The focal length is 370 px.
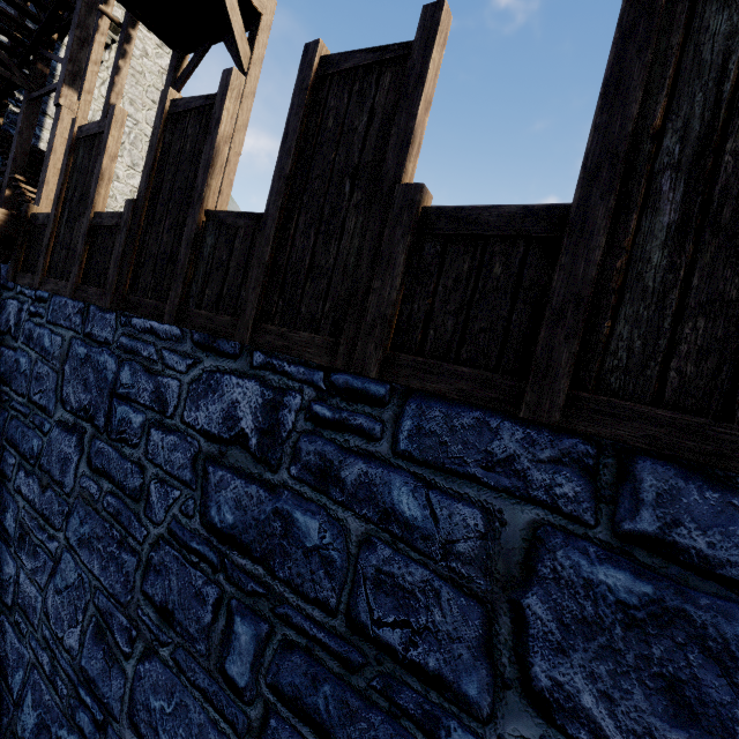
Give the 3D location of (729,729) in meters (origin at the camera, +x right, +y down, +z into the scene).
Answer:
(1.27, 1.27, 1.31)

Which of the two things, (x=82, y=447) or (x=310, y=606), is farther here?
(x=82, y=447)

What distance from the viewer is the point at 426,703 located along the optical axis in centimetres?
183

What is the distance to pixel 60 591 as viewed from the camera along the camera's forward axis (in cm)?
373

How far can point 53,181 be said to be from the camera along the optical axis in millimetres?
7629

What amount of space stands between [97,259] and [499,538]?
4.71 metres

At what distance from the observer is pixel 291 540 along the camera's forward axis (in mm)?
2357

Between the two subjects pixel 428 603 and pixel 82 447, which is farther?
pixel 82 447

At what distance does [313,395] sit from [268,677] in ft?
5.88

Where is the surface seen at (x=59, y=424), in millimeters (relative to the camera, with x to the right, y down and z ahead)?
(-3478, 615, 4145)

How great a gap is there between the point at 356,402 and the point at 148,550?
236 centimetres

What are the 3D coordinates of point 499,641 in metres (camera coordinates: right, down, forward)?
(0.60, 1.25, 1.70)

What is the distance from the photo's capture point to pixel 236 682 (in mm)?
2455

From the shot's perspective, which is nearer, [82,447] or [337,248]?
[337,248]

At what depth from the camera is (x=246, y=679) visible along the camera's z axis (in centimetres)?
241

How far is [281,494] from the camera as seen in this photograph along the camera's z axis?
2441 mm

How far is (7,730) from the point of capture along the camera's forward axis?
13.0 ft

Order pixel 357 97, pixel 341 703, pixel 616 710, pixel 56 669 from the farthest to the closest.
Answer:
pixel 56 669 > pixel 357 97 > pixel 341 703 > pixel 616 710

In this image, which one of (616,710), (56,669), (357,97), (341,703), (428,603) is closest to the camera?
(616,710)

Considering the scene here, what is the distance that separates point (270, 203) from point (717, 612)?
10.4 ft

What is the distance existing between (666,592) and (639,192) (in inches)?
64.3

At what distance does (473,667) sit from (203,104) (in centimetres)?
452

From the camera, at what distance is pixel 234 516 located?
2629 mm
